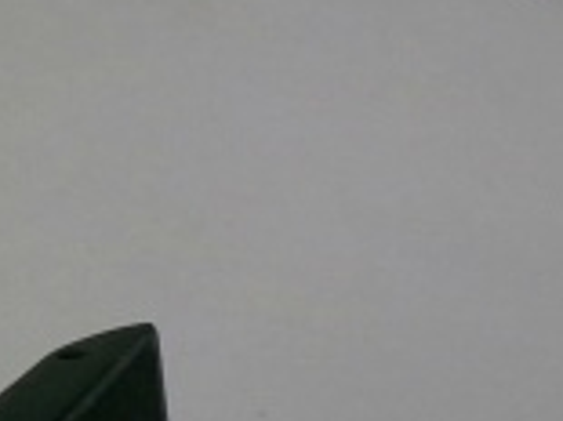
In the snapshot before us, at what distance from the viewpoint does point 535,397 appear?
0.612 ft

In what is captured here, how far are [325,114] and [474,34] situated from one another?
0.12 meters

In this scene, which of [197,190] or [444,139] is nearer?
[197,190]

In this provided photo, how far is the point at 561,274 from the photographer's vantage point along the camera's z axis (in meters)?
0.23

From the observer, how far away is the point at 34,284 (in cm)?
20.6

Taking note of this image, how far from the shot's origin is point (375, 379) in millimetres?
188

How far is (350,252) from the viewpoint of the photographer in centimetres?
22.8

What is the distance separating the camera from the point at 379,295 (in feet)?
0.70

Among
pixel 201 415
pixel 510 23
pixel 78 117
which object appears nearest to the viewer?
pixel 201 415

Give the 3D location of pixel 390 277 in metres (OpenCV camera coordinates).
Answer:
(0.031, 0.019, 0.221)

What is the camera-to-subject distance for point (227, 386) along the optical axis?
18.3 cm

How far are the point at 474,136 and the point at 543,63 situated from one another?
8.8 cm

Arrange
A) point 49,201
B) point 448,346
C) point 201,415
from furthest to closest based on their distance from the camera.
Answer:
point 49,201
point 448,346
point 201,415

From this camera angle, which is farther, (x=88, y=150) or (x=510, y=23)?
(x=510, y=23)

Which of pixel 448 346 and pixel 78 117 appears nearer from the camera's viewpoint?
pixel 448 346

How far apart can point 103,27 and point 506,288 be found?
18.9 cm

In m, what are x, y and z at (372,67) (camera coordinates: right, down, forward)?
(0.038, -0.058, 0.328)

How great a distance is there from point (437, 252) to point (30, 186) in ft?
0.38

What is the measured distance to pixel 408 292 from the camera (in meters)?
0.21

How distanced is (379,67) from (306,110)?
53 millimetres

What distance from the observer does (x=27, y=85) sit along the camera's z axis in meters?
0.28

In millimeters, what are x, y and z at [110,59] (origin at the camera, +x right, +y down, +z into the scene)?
(-58, -52, 305)

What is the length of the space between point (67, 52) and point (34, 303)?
0.13 metres
